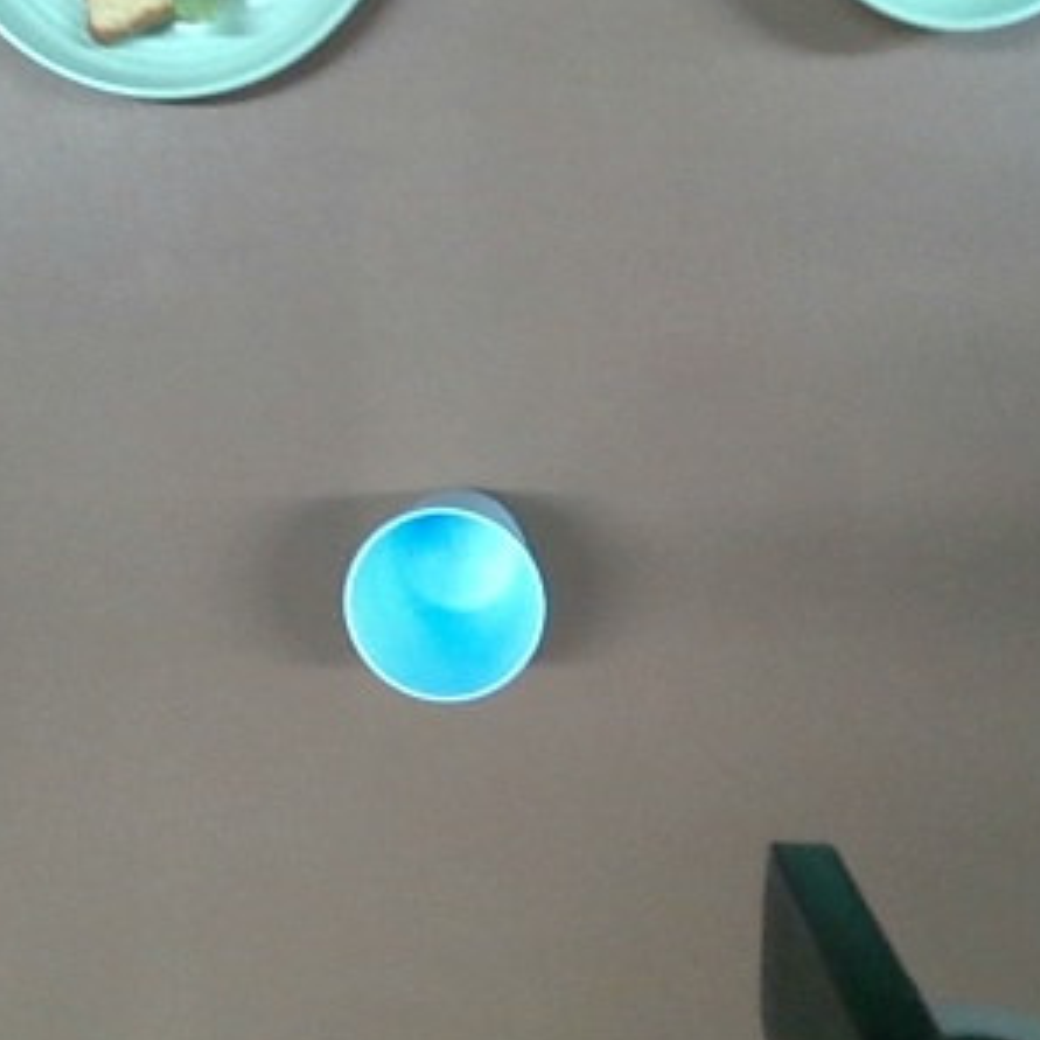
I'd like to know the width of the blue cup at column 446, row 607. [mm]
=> 85 millimeters.
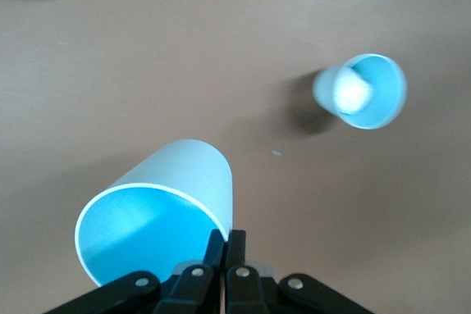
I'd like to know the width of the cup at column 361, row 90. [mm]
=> 88 millimeters.
